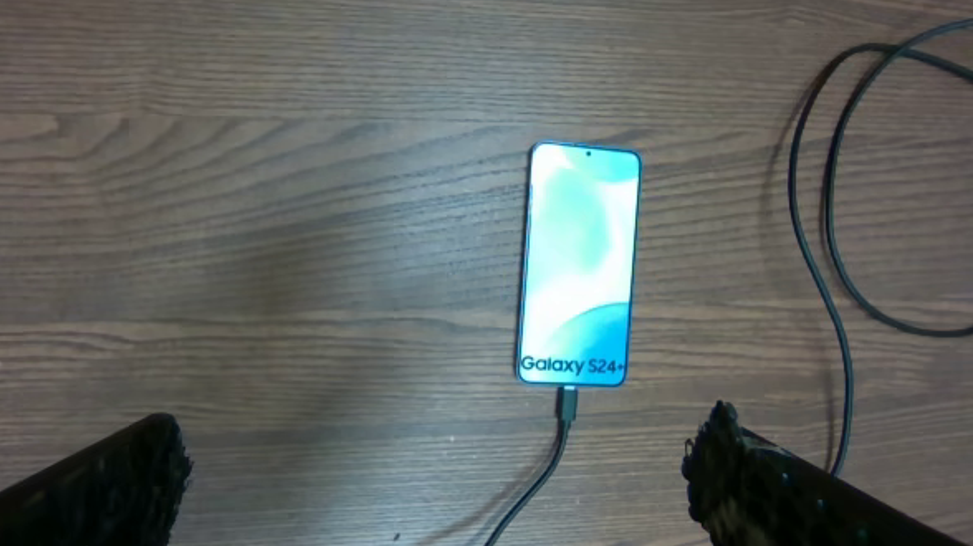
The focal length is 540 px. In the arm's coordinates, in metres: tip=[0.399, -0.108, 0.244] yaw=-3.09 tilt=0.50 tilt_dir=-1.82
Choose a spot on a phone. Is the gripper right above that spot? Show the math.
Phone: pixel (584, 177)
Where the gripper would land: (383, 314)
Error right in the image ≈ 0.129 m
Error up in the image ≈ 0.088 m
Image right, in the arm's axes = (cos(yaw), sin(yaw)) = (cos(-3.09), sin(-3.09)) = (-0.999, -0.052)
Image up, in the arm's axes = (-sin(yaw), cos(yaw)) = (0.052, -0.999)
Move = error right · image right + error up · image up = 0.129 · (-0.999, -0.052) + 0.088 · (0.052, -0.999) = (-0.124, -0.095) m
New position = tip + move = (0.399, -0.108) + (-0.124, -0.095) = (0.275, -0.203) m
Distance to move = √((-0.124)² + (-0.095)²) = 0.156 m
Lined up (within 0.02 m)? 0.156 ≥ 0.02, so no
